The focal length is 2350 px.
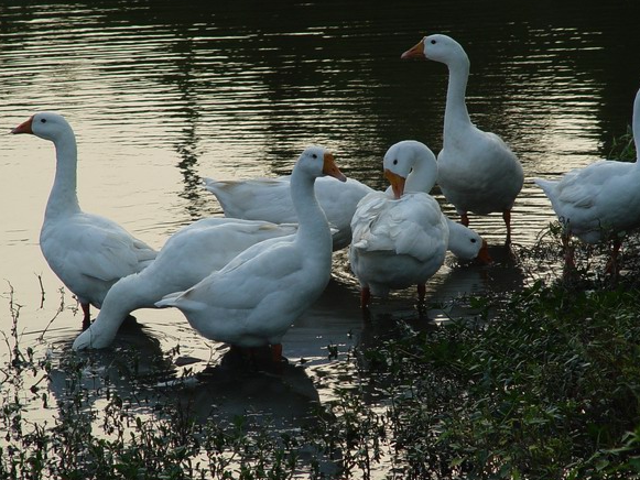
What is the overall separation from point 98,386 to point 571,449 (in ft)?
15.3

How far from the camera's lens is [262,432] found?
13191mm

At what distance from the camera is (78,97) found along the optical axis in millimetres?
33681

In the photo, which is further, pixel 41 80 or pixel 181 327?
pixel 41 80

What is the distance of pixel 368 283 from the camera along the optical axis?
17.5 metres

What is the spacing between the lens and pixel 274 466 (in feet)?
40.3

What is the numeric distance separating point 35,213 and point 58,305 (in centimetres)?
521

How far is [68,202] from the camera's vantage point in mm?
18400

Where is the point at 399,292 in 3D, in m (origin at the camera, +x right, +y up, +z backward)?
(0.64, -0.42, -19.00)

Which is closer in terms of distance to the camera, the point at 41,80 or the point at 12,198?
the point at 12,198

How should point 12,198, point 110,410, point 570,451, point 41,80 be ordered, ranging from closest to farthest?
1. point 570,451
2. point 110,410
3. point 12,198
4. point 41,80

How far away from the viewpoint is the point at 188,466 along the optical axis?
12.7 metres

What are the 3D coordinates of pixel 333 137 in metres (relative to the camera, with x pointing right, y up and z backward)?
(0.15, 1.19, -27.10)

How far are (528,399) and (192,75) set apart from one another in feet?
77.0

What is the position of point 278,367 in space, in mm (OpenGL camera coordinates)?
(-284, -864, -15974)

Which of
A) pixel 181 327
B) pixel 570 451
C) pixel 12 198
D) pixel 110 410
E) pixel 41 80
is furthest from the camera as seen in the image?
pixel 41 80

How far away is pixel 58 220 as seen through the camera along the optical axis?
18.1 meters

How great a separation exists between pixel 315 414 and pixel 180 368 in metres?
2.16

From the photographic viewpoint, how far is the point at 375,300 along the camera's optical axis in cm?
1861

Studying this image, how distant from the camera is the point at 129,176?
84.5ft

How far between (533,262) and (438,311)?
1803 millimetres

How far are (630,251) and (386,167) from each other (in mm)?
2068

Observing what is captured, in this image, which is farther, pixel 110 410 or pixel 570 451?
pixel 110 410
